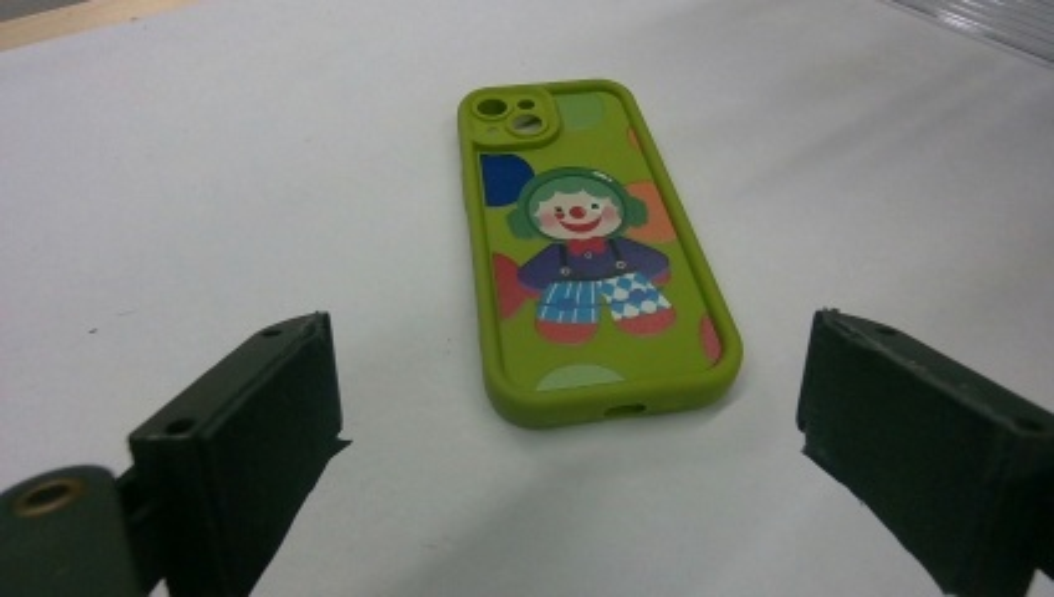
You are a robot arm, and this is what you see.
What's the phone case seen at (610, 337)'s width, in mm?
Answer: approximately 75 millimetres
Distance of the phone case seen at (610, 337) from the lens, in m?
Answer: approximately 0.162 metres
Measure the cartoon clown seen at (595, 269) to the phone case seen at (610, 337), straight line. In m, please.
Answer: approximately 0.026 metres
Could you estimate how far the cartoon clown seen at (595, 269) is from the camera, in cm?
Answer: approximately 17.7 centimetres
